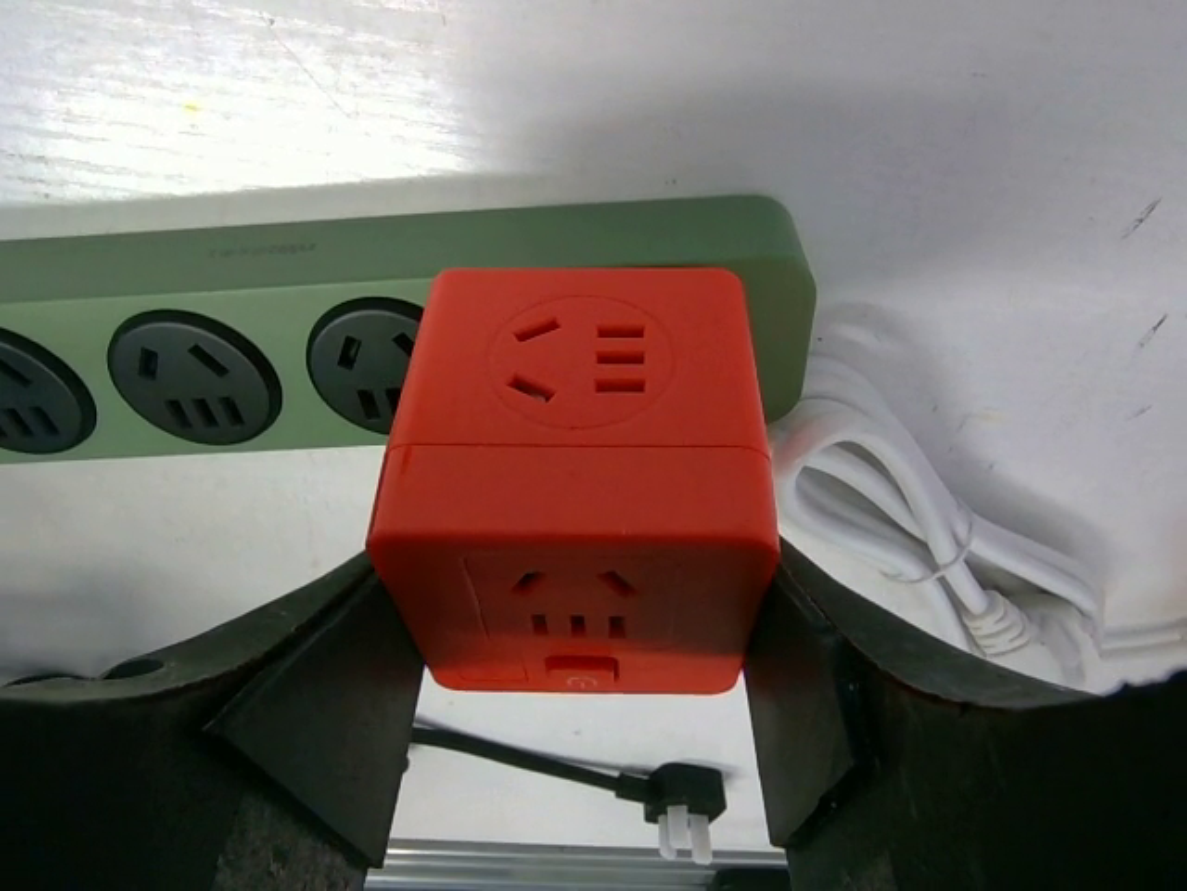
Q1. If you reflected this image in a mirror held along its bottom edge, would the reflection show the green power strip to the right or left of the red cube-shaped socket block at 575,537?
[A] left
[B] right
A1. A

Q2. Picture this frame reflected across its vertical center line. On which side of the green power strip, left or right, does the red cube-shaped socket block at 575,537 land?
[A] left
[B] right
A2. A

